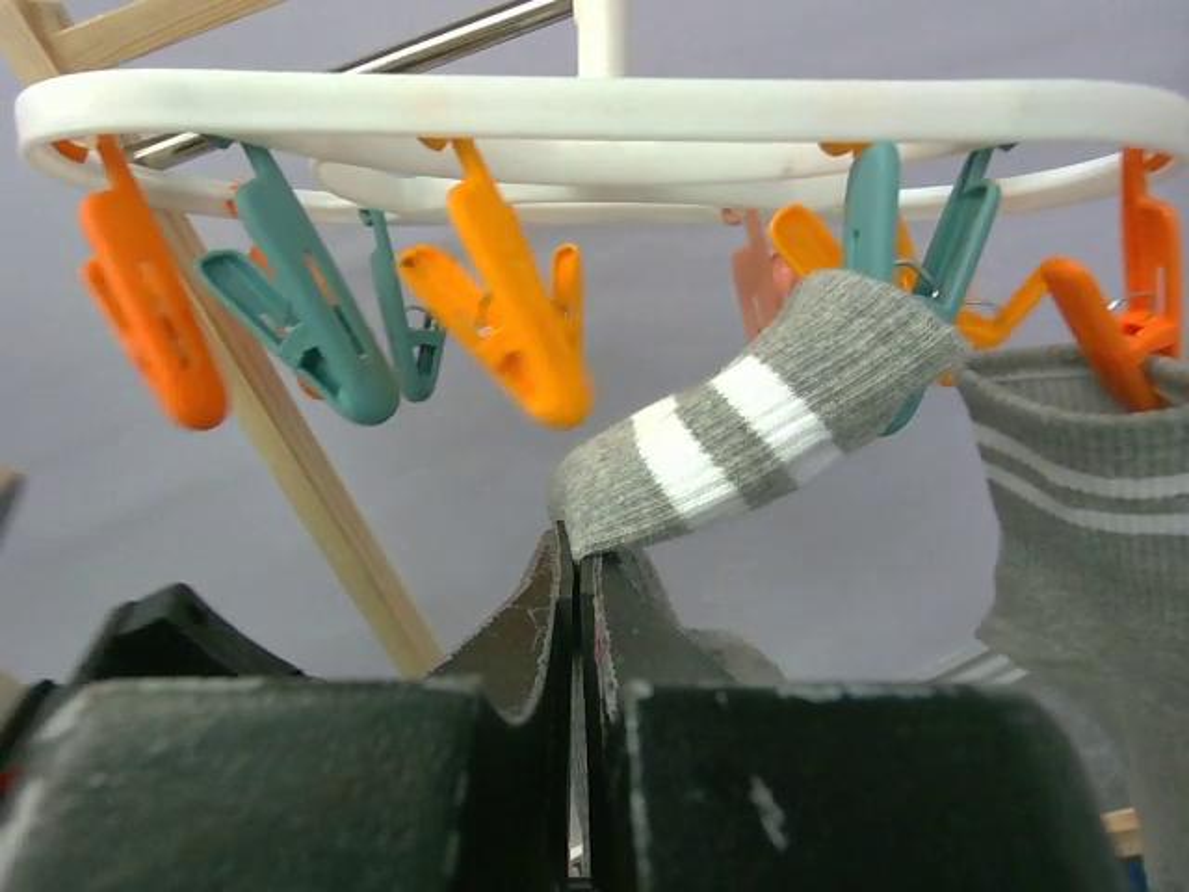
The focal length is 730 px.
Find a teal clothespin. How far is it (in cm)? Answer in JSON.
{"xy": [303, 314], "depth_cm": 15.9}
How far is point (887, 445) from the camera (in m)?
0.558
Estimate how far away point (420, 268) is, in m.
0.172
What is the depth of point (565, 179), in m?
0.166
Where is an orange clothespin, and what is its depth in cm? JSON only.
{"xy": [134, 279], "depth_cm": 14.1}
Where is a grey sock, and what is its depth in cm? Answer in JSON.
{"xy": [851, 344], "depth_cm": 12.1}
